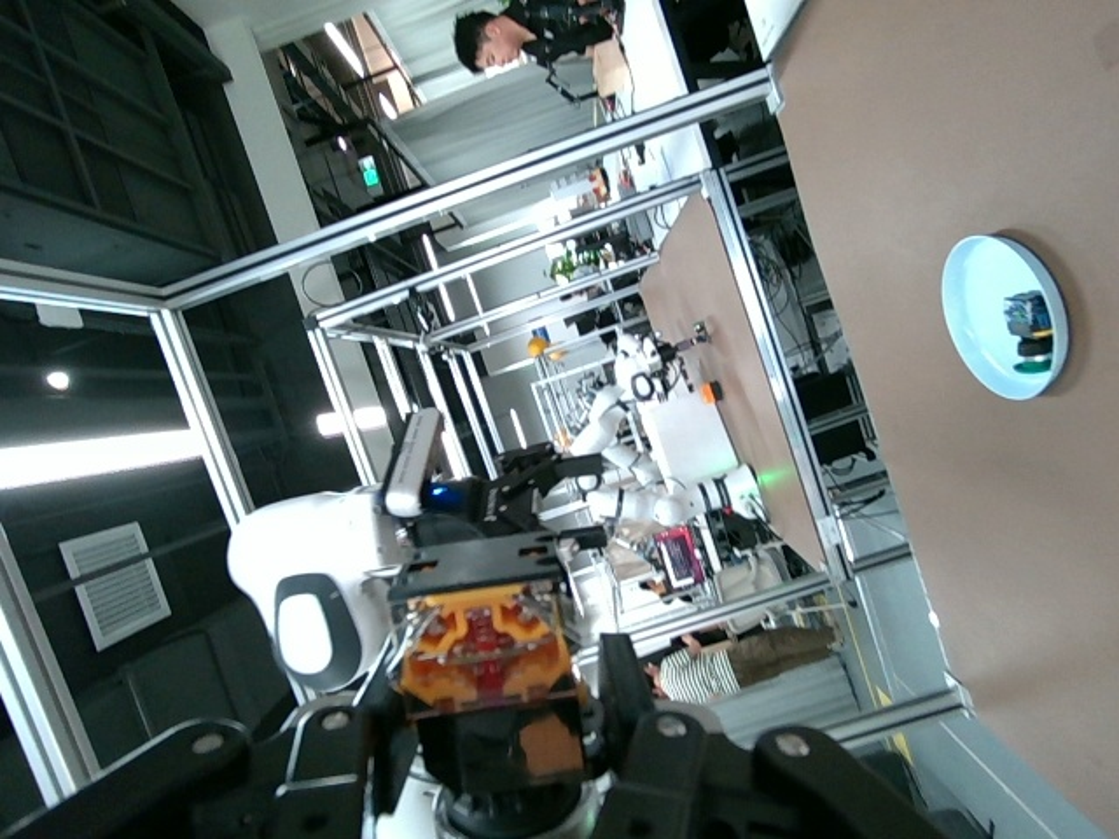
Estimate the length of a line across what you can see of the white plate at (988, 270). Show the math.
Real span ~ 18.0 cm
Edge pixels: (978, 236), (1032, 396)
Span in pixels = sqrt((1032 - 978)**2 + (396 - 236)**2) = 169 px
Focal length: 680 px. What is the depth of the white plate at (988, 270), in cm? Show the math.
Depth = focal length * real span / span in pixels = 680 * 18.0 / 169 = 72.4 cm
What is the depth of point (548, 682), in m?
0.125
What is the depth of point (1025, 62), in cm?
59.6
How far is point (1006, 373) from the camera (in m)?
0.755
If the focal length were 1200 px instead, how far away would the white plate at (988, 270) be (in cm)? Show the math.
Depth = focal length * real span / span in pixels = 1200 * 18.0 / 169 = 127.8 cm
